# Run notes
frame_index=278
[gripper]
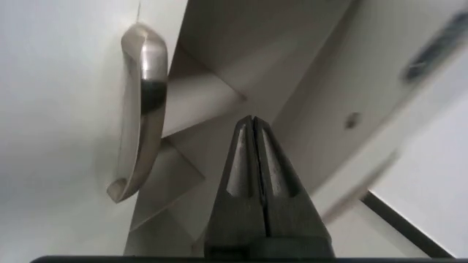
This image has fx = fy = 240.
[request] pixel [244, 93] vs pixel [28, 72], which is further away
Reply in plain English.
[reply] Pixel [244, 93] is more distant.
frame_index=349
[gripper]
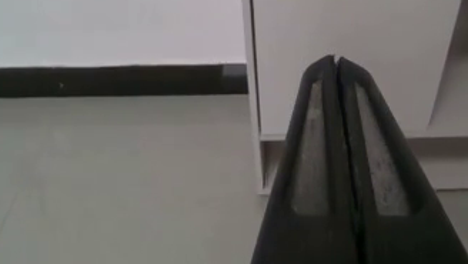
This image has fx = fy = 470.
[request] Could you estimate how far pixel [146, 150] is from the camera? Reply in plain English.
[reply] The camera is 934 millimeters from pixel [146, 150].
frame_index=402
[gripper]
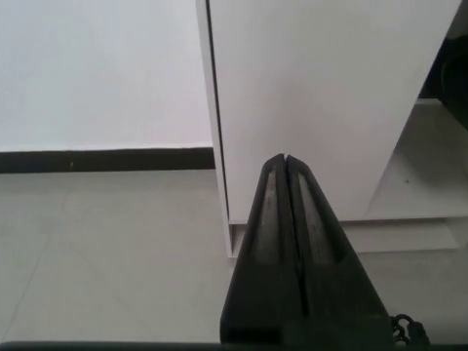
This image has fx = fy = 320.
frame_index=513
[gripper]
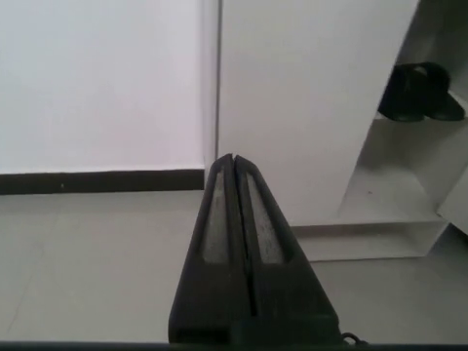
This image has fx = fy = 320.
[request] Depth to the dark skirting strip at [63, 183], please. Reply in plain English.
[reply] About 878 millimeters from the camera.
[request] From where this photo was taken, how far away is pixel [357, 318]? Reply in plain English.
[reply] It's roughly 749 millimeters from the lens.
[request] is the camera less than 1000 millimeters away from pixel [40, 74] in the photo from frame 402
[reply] Yes
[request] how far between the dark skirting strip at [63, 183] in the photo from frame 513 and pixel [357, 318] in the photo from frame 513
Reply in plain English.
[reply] Approximately 848 millimeters.
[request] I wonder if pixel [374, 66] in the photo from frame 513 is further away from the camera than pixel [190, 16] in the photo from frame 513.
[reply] No
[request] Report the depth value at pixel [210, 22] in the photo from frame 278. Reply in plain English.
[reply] Around 352 millimeters.
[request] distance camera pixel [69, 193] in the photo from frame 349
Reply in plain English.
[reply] It's 886 millimeters away.
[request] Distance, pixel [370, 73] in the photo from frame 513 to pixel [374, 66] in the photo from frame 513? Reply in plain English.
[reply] Roughly 13 millimeters.
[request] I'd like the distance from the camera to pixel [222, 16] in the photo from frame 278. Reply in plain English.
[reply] Looks like 338 millimeters.
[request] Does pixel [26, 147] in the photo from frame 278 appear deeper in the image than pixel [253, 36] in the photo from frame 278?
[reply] No
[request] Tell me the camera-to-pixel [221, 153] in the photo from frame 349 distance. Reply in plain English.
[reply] It's roughly 916 millimeters from the lens.
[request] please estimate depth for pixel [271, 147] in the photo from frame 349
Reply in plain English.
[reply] I'd estimate 808 millimeters.
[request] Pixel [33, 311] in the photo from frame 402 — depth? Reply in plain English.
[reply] Approximately 668 millimeters.
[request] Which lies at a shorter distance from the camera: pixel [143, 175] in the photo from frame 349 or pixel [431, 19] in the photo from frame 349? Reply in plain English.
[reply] Closer: pixel [431, 19] in the photo from frame 349
